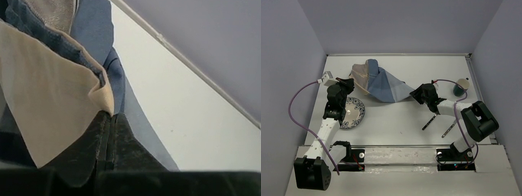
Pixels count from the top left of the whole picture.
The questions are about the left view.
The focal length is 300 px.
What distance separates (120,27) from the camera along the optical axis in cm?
57.0

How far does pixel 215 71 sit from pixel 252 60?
0.094m

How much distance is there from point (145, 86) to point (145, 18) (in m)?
0.177

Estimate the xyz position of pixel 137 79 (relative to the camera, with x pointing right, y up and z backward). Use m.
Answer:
(0.012, 0.035, -0.554)

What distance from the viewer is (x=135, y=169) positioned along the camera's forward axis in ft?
0.258

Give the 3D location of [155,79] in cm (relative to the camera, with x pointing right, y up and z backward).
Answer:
(4.8, 3.8, -59.7)

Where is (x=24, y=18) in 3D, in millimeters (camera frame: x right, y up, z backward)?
(-123, 92, -341)

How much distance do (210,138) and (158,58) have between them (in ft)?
0.722

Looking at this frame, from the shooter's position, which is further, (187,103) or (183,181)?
(187,103)

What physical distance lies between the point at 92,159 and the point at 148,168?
1.8 cm

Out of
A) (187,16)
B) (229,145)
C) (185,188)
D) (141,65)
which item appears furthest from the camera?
(229,145)

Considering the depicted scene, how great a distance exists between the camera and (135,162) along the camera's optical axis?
0.085m

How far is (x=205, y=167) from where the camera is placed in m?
0.632

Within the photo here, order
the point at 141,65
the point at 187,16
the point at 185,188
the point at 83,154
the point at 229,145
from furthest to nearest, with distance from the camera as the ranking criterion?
the point at 229,145 > the point at 187,16 > the point at 141,65 > the point at 83,154 > the point at 185,188

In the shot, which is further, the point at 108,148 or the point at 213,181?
the point at 108,148

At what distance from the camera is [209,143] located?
0.678 metres

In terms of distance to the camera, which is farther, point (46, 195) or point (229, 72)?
point (229, 72)

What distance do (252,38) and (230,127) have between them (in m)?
0.243

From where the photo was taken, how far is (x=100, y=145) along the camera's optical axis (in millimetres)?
99

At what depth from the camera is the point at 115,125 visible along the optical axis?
12.2 centimetres

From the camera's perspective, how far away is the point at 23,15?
34.4 centimetres

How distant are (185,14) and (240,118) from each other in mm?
382

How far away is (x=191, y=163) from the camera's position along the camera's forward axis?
59.4 centimetres
